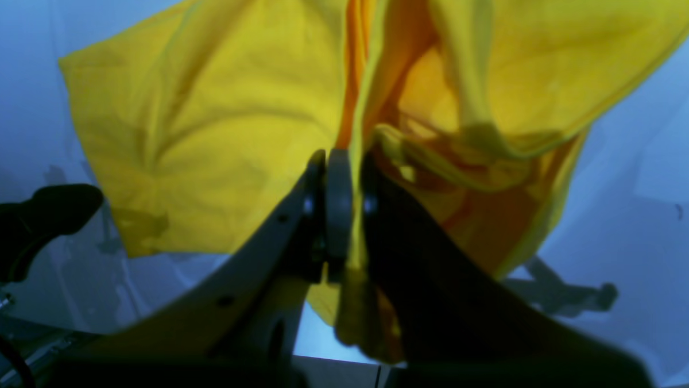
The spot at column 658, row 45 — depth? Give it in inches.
That's 5.2 in.
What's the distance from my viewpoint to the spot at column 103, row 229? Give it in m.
Close to 0.327 m.
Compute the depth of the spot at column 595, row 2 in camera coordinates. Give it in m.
Around 0.133 m.
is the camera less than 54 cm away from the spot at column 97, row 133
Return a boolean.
true
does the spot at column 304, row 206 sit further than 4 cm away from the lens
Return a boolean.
true
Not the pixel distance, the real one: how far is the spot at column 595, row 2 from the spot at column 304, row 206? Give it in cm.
About 15.6 cm apart.
